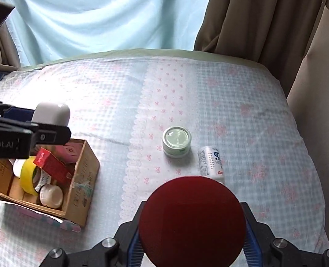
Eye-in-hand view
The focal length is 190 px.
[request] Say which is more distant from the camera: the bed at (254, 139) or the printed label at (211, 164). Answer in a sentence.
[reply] Of the bed at (254, 139) and the printed label at (211, 164), the camera is farther from the bed.
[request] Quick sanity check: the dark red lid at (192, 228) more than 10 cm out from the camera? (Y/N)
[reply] N.
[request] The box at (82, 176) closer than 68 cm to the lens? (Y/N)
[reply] Y.
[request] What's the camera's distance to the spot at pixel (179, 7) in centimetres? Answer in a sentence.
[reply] In this image, the depth of the spot at pixel (179, 7) is roughly 79.2 cm.
